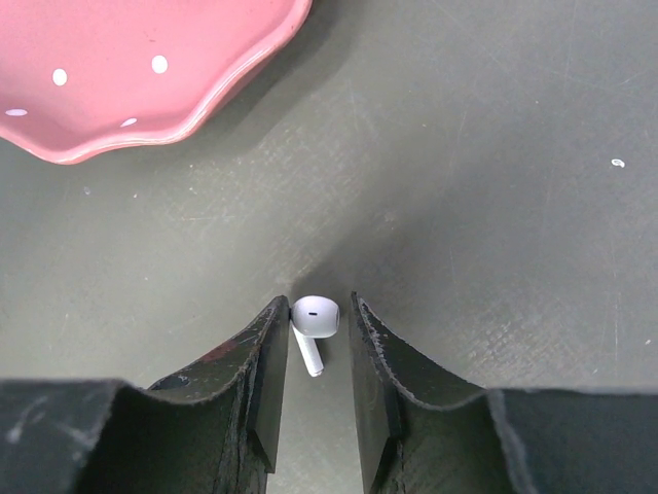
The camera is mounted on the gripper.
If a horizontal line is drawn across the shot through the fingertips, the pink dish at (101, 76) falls above it.
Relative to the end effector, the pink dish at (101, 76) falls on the left.
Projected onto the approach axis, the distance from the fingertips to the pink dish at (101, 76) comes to 6.8 cm.
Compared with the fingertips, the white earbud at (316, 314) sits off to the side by 0.1 cm to the left.
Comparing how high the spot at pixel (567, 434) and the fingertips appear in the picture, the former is lower.
